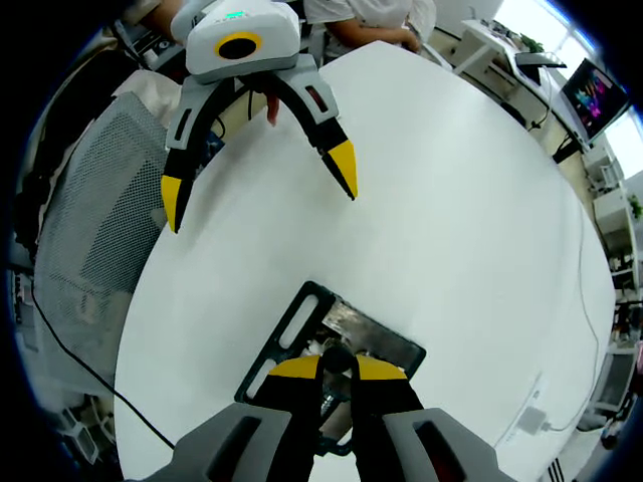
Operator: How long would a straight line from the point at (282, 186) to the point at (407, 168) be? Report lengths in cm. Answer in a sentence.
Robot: The Euclidean distance from the point at (282, 186) to the point at (407, 168) measures 13.9 cm.
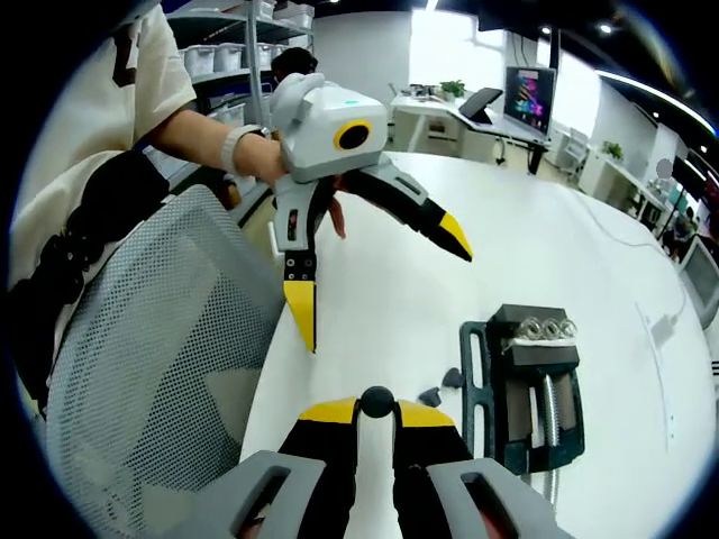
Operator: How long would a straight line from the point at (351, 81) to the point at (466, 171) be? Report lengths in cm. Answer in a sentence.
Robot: The Euclidean distance from the point at (351, 81) to the point at (466, 171) measures 420.6 cm.
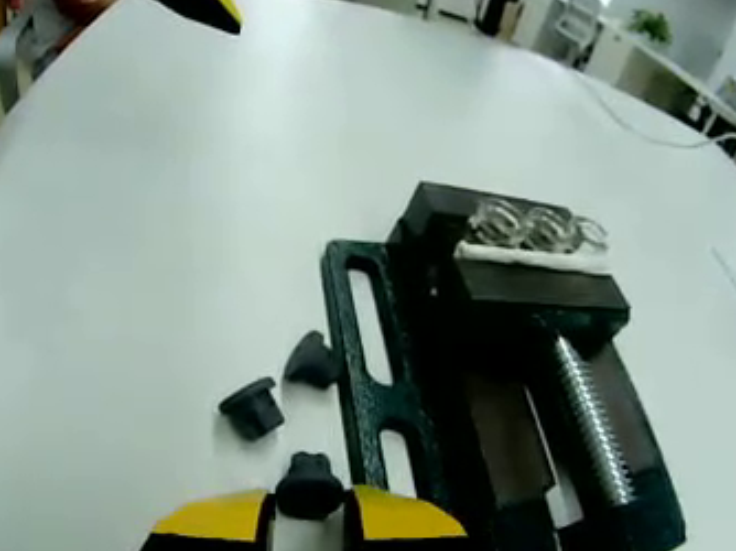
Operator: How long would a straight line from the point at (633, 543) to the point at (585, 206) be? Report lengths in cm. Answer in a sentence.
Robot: The Euclidean distance from the point at (633, 543) to the point at (585, 206) measures 26.7 cm.
